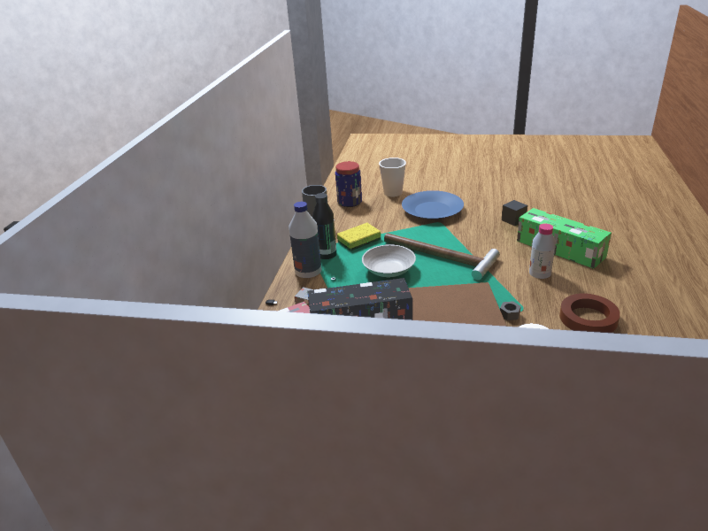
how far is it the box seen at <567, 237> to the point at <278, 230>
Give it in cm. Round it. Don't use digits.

One hundred five centimetres.

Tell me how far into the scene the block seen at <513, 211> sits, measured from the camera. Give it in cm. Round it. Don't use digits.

One hundred fifty-six centimetres.

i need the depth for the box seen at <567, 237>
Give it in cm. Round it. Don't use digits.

One hundred thirty-nine centimetres.

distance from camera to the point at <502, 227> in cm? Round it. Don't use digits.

One hundred fifty-seven centimetres.

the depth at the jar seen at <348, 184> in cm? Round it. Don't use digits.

One hundred sixty-eight centimetres.

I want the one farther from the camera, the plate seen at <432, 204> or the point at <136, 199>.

The plate seen at <432, 204>.

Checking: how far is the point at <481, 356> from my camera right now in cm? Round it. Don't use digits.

Forty-three centimetres.

